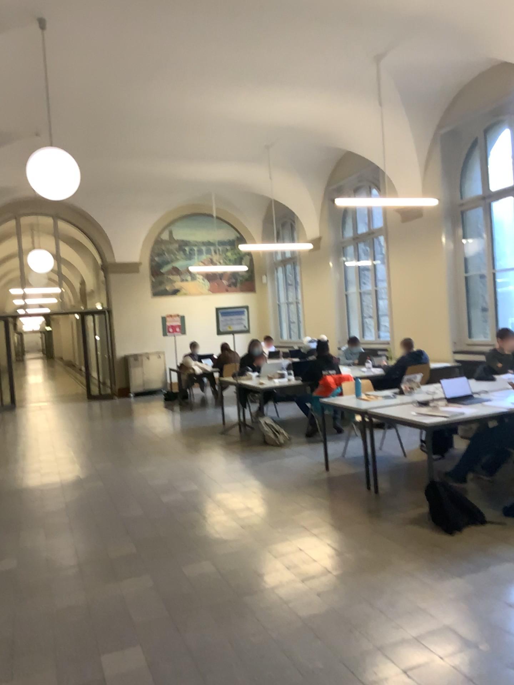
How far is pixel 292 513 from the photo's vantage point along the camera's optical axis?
4.37m

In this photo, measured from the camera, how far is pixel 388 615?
2877 millimetres

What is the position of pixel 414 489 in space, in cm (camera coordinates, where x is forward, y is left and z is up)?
(478, -134, -130)

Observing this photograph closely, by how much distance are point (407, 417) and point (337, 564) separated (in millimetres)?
1379

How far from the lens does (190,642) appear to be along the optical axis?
109 inches

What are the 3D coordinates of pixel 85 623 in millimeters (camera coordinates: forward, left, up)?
(3000, 900, -1527)

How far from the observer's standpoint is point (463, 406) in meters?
4.52

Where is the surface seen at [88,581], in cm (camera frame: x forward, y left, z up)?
(350, 103, -152)

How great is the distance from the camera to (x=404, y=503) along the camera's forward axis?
447 cm

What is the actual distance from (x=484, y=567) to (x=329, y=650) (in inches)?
47.9

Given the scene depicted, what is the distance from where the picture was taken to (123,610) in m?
3.11

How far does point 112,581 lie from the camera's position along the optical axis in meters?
3.48

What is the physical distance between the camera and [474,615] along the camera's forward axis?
281 centimetres

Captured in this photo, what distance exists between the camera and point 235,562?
3.61 meters
